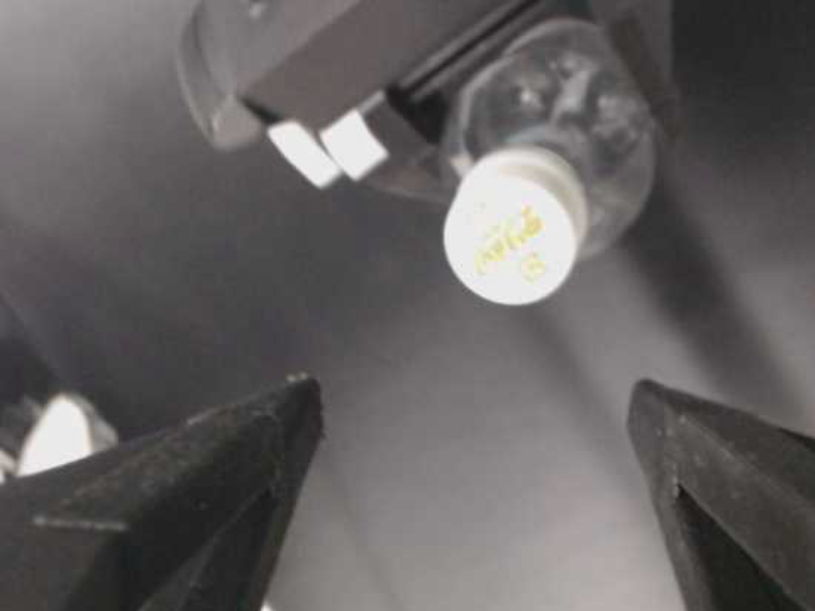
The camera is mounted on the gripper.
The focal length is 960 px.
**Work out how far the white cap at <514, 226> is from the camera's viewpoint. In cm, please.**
Looks like 22.3cm.

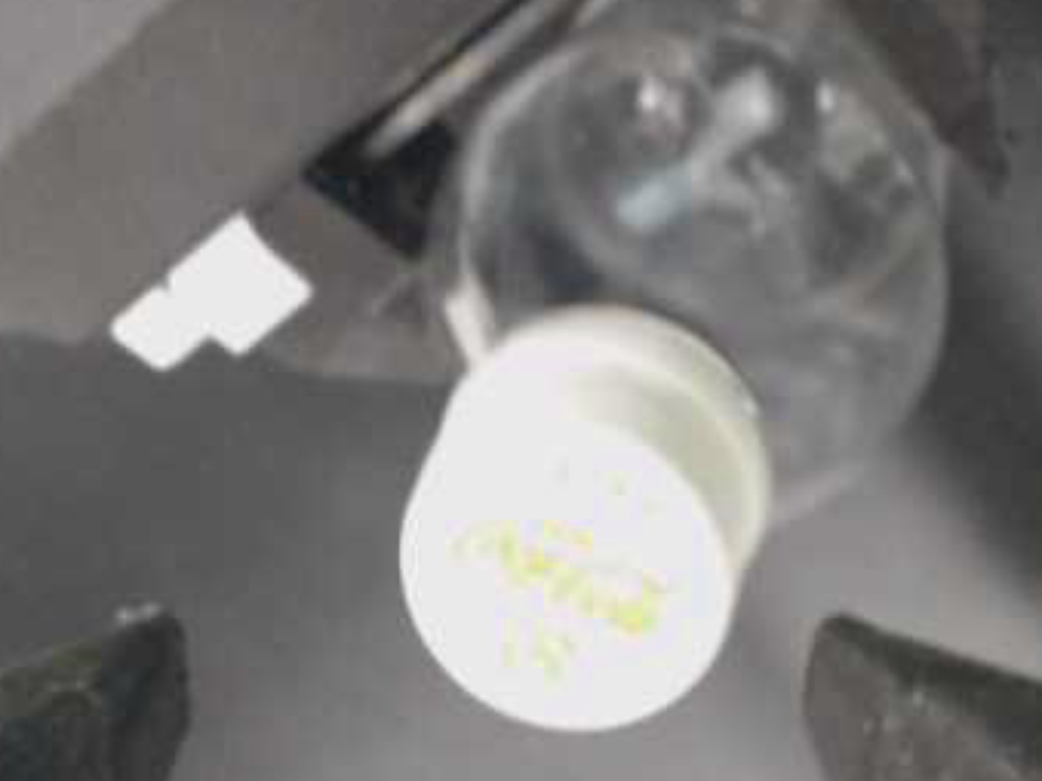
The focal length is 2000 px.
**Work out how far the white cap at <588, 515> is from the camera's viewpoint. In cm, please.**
Looks like 18.1cm.

